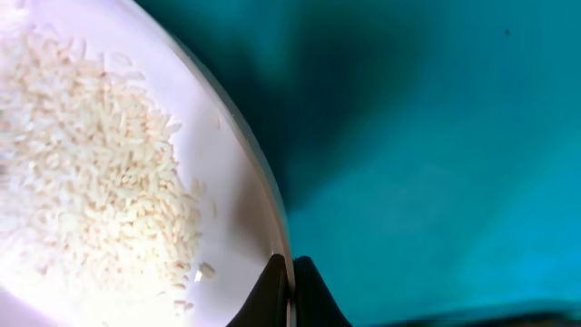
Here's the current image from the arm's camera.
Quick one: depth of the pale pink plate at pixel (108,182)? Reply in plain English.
Maybe 3.9 inches.
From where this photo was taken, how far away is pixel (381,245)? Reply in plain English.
Maybe 4.4 inches.
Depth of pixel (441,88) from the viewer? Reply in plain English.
3.3 inches or so.
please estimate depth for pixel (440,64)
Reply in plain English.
Around 3.2 inches.
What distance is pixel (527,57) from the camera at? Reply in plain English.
3.0 inches, roughly.
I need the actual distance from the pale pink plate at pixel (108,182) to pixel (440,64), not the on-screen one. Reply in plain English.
The distance is about 4.4 inches.
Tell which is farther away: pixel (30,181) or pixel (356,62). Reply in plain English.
Pixel (30,181) is more distant.
